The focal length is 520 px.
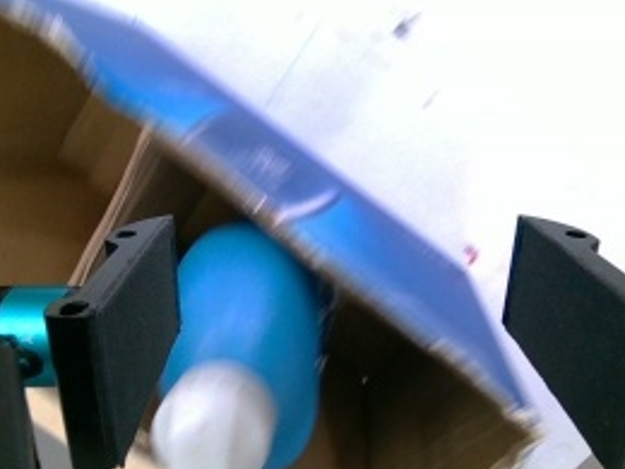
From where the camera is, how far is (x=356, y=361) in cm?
33.3

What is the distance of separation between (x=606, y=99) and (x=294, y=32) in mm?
177

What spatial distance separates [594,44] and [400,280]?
0.196 meters

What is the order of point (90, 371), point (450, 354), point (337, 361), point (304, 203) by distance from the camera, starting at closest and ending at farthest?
point (90, 371) < point (450, 354) < point (304, 203) < point (337, 361)

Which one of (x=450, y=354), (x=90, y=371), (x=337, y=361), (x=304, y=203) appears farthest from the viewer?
(x=337, y=361)

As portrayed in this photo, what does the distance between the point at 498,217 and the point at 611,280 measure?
0.236m

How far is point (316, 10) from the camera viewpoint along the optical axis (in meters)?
0.294

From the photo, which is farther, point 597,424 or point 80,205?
point 80,205

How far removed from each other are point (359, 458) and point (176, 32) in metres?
0.258

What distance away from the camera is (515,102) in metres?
0.294

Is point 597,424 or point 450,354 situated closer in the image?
point 597,424

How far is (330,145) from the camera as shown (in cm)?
30.9

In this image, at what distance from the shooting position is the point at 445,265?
0.291m

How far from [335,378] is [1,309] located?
26.3 centimetres

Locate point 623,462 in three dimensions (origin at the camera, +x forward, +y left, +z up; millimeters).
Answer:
(78, -46, -34)

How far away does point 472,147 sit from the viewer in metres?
0.301

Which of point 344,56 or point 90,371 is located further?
point 344,56

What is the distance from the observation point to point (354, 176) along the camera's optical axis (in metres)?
0.311

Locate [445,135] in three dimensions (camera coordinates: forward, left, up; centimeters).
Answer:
(30.1, -7.6, 5.6)

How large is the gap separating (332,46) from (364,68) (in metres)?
0.022

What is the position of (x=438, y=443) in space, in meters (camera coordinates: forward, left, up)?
(0.217, -0.052, -0.087)

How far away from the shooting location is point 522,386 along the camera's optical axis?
33.0 cm

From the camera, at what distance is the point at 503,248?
1.024 ft
